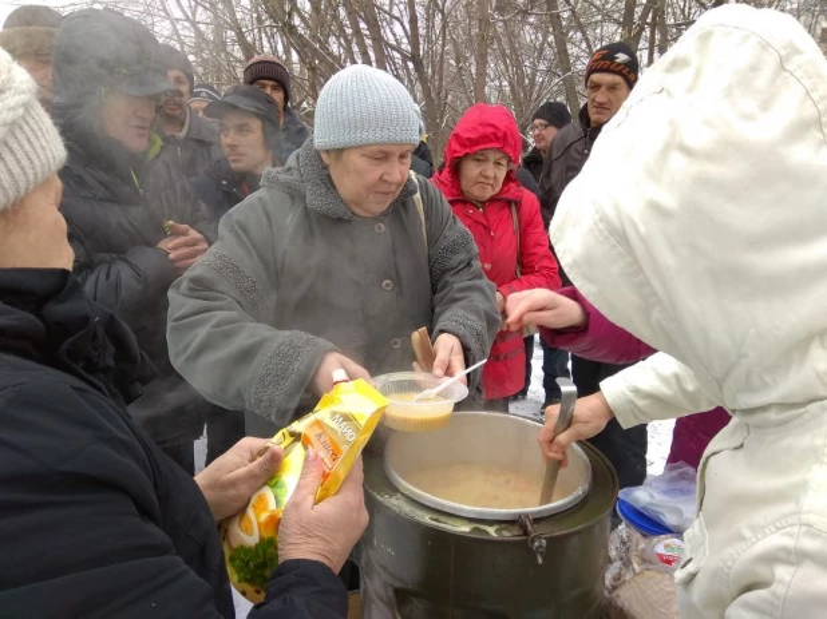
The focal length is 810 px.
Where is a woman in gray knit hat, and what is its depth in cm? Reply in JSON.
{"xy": [333, 266], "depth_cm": 163.3}
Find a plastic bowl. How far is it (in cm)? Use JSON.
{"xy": [419, 409], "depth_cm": 142.0}
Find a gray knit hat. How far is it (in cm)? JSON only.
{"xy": [364, 111], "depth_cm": 163.3}
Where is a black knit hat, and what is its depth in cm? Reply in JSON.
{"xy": [614, 63], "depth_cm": 276.5}
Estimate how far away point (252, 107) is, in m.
2.709
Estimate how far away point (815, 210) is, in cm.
96.7
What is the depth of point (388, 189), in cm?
167.0
